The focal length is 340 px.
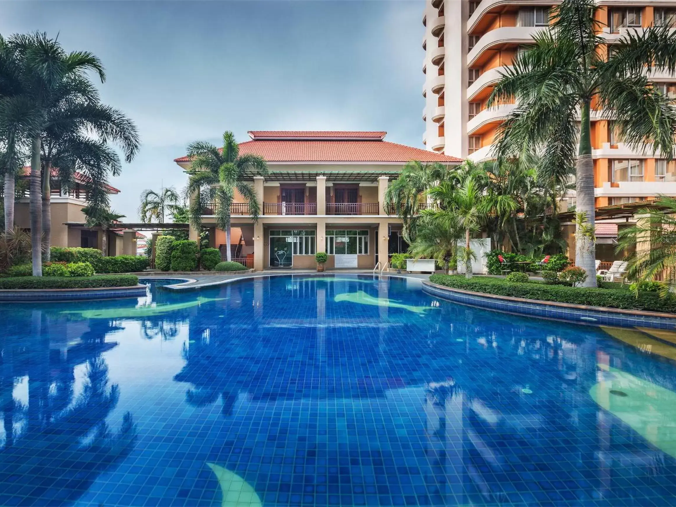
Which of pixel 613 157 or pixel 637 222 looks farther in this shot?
pixel 613 157

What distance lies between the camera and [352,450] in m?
3.15

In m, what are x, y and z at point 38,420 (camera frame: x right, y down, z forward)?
(-3.20, 1.78, 3.51)

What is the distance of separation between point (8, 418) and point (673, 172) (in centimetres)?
3298

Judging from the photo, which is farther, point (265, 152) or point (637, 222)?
point (265, 152)

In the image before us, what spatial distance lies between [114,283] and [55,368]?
863 centimetres

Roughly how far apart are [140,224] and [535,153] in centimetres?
2145

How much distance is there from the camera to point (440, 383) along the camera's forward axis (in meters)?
4.78

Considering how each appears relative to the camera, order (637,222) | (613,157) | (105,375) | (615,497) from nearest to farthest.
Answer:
1. (615,497)
2. (105,375)
3. (637,222)
4. (613,157)

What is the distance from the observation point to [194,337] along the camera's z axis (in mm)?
7007

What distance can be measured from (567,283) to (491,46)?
769 inches

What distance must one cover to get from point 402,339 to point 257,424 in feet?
13.7

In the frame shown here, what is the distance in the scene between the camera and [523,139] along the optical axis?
32.3 ft

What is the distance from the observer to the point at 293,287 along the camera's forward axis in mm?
15416

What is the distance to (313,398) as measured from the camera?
424 centimetres

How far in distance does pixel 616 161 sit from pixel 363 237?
17077 millimetres

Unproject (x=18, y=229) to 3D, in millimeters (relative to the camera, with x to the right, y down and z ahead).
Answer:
(-12769, -968, 13085)

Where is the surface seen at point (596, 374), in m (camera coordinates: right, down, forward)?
(3.80, 1.79, 5.28)

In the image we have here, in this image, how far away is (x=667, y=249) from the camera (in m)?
7.55

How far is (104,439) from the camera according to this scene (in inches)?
125

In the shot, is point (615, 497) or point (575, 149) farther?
point (575, 149)

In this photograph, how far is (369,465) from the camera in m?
2.95

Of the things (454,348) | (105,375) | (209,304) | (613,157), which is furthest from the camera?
(613,157)
